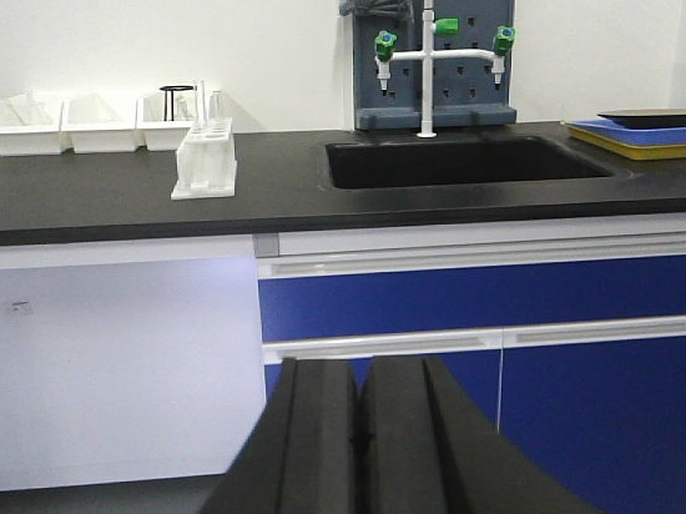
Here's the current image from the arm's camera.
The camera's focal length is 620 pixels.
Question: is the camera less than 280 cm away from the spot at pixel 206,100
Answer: yep

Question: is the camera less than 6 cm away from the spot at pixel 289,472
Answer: nope

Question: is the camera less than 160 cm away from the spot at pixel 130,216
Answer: yep

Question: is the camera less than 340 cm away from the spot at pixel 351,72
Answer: yep

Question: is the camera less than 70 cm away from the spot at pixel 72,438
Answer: nope

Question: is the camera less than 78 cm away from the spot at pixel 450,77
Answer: nope

